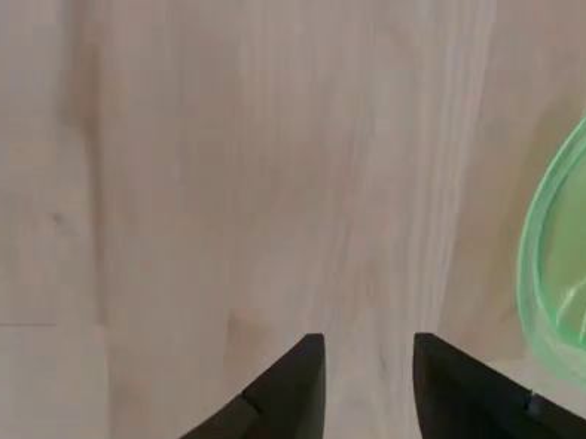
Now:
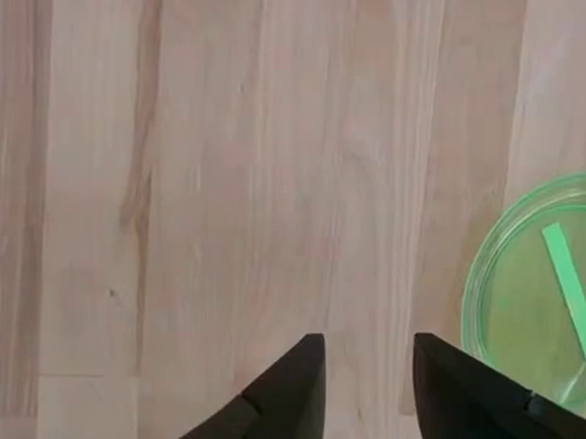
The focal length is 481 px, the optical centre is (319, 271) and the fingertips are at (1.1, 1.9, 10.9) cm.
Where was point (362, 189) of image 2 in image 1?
[400, 68]
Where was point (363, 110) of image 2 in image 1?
out of view
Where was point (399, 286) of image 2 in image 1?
[442, 203]
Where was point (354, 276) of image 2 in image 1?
[384, 190]
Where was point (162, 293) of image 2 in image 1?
[127, 218]
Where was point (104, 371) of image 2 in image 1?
[57, 318]
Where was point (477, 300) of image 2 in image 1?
[540, 223]
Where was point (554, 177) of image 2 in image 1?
out of view
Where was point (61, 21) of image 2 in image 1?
out of view
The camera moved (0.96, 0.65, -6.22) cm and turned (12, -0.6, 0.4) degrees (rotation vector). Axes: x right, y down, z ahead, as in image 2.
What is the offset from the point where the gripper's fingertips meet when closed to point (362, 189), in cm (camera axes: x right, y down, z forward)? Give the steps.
Same point in image 1: (400, 68)
Lens distortion: small
Without the rotation = (400, 68) rotated by (-12, 0.6, -0.4) degrees = (399, 178)
Shift in x = 399 − 362 = 37 px
Pixels from centre = 399 − 319 = 80 px
Depth = (focal length × move right − pixels from centre × move ahead) ÷ shift = (481 × 0.96 − 80 × (-6.22)) ÷ 37 = (461.76 − (-497.6)) ÷ 37 = 959.36 ÷ 37 = 25.9 cm
Right of the camera = (x − centre x) × depth ÷ focal length = (362 − 319) × 25.9 ÷ 481 = 2.3 cm
Down from the camera = (y − centre y) × depth ÷ focal length = (189 − 271) × 25.9 ÷ 481 = -4.4 cm
Offset = (right, down, depth) − fingertips = (2.3, -4.4, 25.9) − (1.1, 1.9, 10.9) = (1.2, -6.3, 15.0) cm
Would the fingertips close on that exact spot? no
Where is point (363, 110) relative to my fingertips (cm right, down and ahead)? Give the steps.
Same point in image 1: out of view, so can't triangulate
Estimated depth ≈ 24.6 cm
Right of the camera = (x − centre x) × depth ÷ focal length = (363 − 319) × 24.6 ÷ 481 = 2.3 cm
Down from the camera = (y − centre y) × depth ÷ focal length = (110 − 271) × 24.6 ÷ 481 = -8.2 cm
Offset = (right, down, depth) − fingertips = (2.3, -8.2, 24.6) − (1.1, 1.9, 10.9) = (1.2, -10.1, 13.7) cm
Would the fingertips close on that exact spot? no
